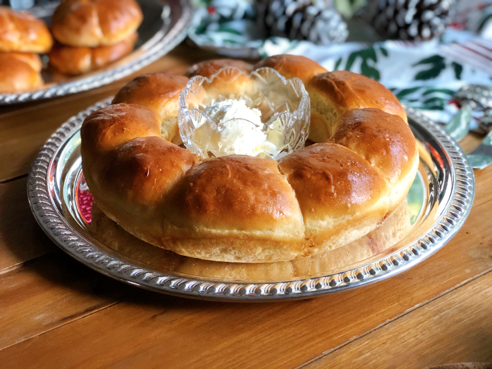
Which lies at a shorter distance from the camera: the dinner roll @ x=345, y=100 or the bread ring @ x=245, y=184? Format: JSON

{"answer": "bread ring"}

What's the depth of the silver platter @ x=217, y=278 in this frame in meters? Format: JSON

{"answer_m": 0.486}

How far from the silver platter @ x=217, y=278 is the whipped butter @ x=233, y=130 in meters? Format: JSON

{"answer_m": 0.124}

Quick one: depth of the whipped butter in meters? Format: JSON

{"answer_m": 0.549}

